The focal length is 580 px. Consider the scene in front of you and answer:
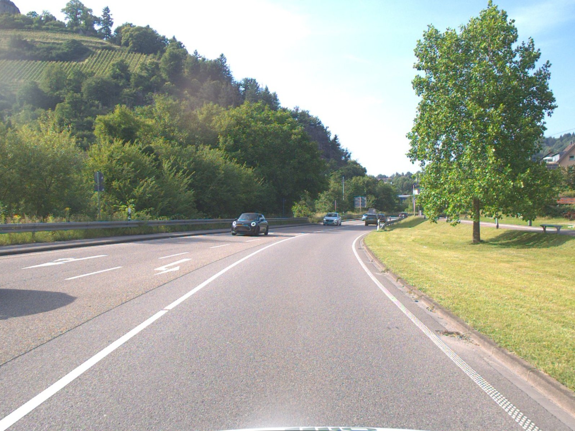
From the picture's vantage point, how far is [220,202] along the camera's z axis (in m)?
47.8

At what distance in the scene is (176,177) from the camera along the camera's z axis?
43.3 metres

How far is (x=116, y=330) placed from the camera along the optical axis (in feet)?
24.1

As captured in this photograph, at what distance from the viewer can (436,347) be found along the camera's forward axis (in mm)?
6681

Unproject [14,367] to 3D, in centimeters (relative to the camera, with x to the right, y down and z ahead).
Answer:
(-259, 138, 559)

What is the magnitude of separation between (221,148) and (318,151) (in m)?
15.3

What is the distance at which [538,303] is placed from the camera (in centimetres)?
985

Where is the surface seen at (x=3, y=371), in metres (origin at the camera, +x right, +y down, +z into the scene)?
(-2.68, 1.40, 5.53)

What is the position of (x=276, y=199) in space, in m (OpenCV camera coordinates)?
(-1.29, -1.79, 68.06)

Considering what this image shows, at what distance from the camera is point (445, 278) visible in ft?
42.6

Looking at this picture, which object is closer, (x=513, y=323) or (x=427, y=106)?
(x=513, y=323)

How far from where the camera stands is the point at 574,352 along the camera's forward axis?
6016mm

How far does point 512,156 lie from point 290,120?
43.5m

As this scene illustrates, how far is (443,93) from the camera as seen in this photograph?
30.6m

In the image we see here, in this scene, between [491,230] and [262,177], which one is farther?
[262,177]

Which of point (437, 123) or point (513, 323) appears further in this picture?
point (437, 123)

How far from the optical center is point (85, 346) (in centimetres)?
648

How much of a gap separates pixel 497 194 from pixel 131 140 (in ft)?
100

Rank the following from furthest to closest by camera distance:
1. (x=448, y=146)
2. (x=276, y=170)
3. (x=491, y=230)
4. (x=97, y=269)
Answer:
(x=276, y=170) > (x=491, y=230) > (x=448, y=146) > (x=97, y=269)

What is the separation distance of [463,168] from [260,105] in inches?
1730

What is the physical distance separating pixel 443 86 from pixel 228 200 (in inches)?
918

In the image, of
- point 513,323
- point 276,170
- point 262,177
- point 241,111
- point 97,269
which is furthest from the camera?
point 241,111

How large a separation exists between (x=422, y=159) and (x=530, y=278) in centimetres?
1928
